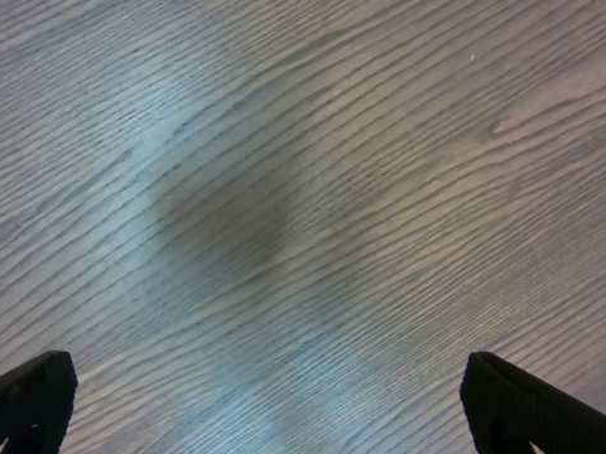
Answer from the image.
Identify the one closer to the camera: the surface at (x=471, y=265) or the surface at (x=39, y=308). Answer in a sentence. Answer: The surface at (x=39, y=308) is the nearer one.
Estimate, in the real 3D scene, the distance from the surface at (x=432, y=368) to the surface at (x=142, y=212). Tell me briefly. Answer: About 26.3 centimetres.
At what distance from the camera does the surface at (x=304, y=54) appear? Tell me briefly. Answer: 28.6 centimetres.
Tell me if the surface at (x=405, y=116) is beyond 60 centimetres from the camera. Answer: No.
How far is the surface at (x=222, y=394) from where the picture was taken? Answer in a sentence. Answer: I'd say 30.9 centimetres.
